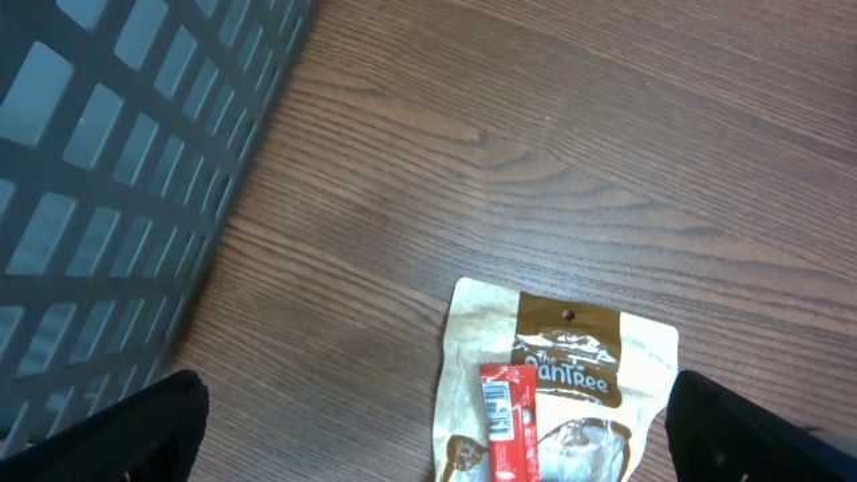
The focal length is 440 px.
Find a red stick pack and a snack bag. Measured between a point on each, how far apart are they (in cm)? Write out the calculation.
Red stick pack: pixel (506, 379), depth ≈ 26.0 cm
Snack bag: pixel (603, 354), depth ≈ 27.7 cm
Offset in the image plane ≈ 6.5 cm
Depth offset = 27.7 - 26.0 = 1.7 cm
Straight-line distance = √(offset in the image plane² + depth offset²) = √(6.5² + 1.7²) = 6.7 cm
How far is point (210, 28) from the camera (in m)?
0.186
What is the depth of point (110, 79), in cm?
14.1
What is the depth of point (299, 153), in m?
0.304
